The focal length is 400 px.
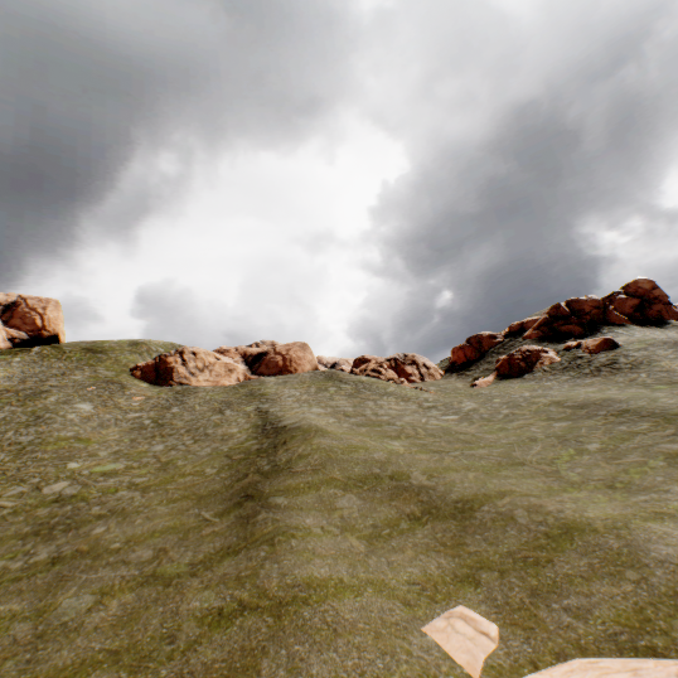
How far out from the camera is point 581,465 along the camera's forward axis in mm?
17370

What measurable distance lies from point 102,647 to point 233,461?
13.0m

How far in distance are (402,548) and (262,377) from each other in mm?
43170

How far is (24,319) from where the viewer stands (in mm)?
69047

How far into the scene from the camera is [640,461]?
54.1 feet

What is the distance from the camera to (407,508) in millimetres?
14866

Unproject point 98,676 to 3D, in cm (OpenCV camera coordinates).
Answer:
(-503, 705, 893)

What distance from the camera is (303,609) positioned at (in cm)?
953

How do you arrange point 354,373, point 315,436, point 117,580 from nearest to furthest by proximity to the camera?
point 117,580, point 315,436, point 354,373

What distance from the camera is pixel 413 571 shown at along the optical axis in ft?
37.2

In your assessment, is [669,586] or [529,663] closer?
[529,663]

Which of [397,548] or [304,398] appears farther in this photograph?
[304,398]

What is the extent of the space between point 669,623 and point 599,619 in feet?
4.00

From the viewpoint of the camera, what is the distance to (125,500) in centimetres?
1960

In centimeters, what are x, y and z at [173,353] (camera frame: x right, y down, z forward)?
(-2369, 207, 5820)

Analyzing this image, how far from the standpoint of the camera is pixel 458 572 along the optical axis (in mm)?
11189

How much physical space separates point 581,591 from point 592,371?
3230 cm

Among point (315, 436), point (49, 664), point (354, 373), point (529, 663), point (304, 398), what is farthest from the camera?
point (354, 373)

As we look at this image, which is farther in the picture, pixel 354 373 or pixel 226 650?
pixel 354 373

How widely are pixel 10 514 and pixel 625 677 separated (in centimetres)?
2409

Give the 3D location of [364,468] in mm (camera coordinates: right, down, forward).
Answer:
(1159, 5755, 18322)

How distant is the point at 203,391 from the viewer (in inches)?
1832

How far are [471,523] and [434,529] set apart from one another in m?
1.22
